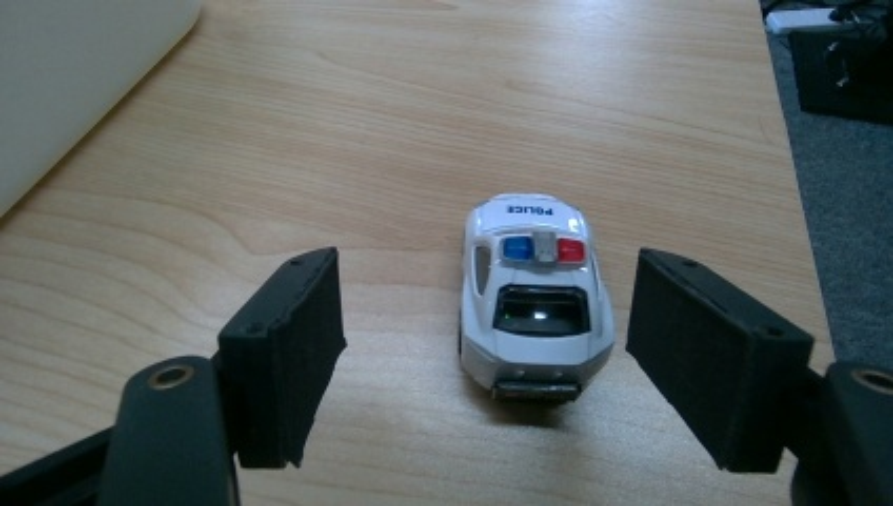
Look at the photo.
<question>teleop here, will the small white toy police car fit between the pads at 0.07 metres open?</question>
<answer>yes</answer>
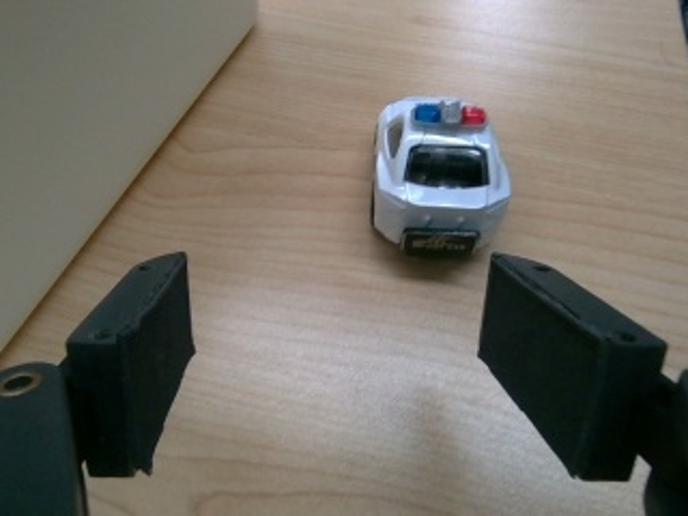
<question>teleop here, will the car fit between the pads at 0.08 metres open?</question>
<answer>yes</answer>
